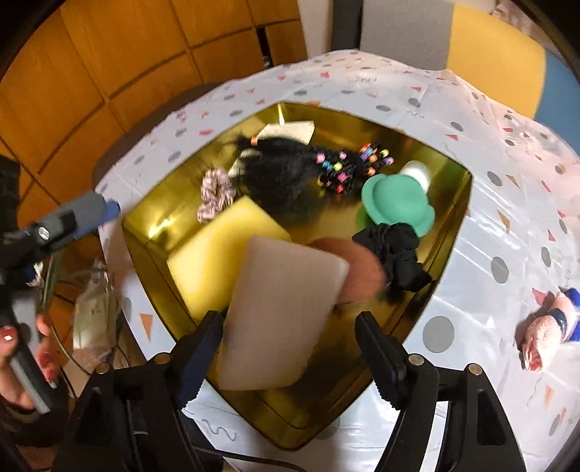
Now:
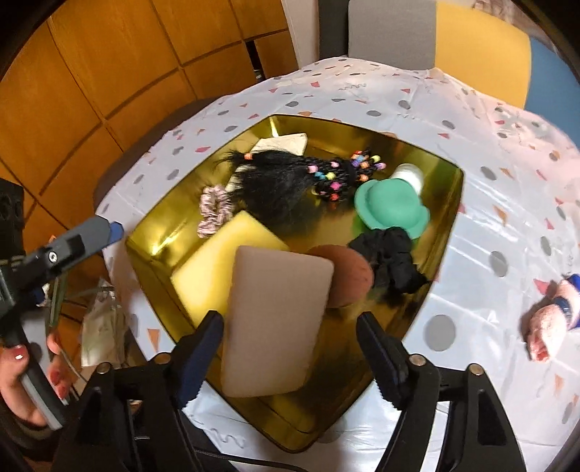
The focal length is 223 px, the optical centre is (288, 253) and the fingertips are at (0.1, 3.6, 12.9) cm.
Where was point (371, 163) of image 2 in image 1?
[379, 157]
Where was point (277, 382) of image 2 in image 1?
[273, 377]
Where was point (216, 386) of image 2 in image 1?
[211, 380]
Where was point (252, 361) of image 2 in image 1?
[250, 356]
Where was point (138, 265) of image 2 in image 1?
[134, 248]
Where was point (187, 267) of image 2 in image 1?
[184, 251]
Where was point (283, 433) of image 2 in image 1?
[277, 429]
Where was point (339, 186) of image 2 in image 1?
[346, 177]
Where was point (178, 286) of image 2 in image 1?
[174, 271]
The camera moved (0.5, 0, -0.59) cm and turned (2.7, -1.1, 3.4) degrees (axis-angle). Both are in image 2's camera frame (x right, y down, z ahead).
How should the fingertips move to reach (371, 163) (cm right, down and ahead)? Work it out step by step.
Match in image 1: (379, 157)
Lens distortion: too large to triangulate
Depth: about 20.1 cm
Right of the camera: about 8.3 cm
Down from the camera: about -9.1 cm
From the fingertips = (right, down, depth) - fingertips = (8.3, -9.1, 20.1) - (0.1, 3.6, 12.9) = (8.2, -12.7, 7.2) cm
Would closing now pinch that exact spot? no
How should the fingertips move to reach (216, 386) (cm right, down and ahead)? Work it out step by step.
Match in image 1: (211, 380)
Lens distortion: too large to triangulate
Depth: about 11.7 cm
Right of the camera: about -4.5 cm
Down from the camera: about 8.4 cm
From the fingertips = (right, down, depth) - fingertips = (-4.5, 8.4, 11.7) - (0.1, 3.6, 12.9) = (-4.6, 4.8, -1.2) cm
Would closing now pinch that exact spot? no
